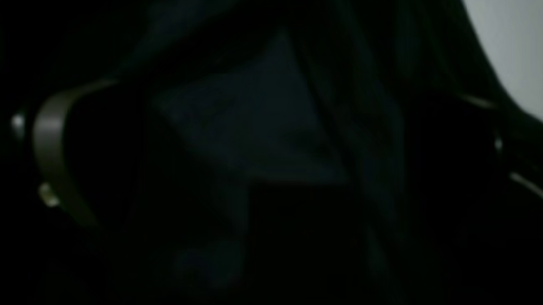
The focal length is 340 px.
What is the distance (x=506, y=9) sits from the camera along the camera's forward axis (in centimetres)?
14.1

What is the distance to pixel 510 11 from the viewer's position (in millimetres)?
142

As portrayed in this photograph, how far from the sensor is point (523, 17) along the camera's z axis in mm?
144

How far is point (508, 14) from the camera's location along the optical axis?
0.463ft

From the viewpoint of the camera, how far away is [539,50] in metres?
0.14

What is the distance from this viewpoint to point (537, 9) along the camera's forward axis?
0.477 ft
